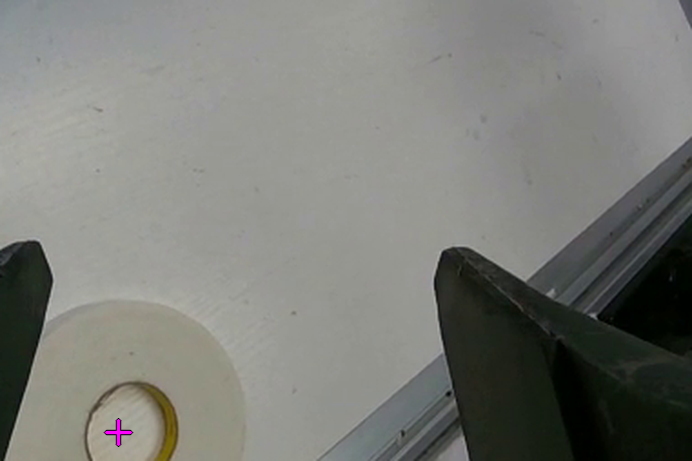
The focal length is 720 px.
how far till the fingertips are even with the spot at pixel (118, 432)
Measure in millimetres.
26mm
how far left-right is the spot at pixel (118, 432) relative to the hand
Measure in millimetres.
left by 56mm
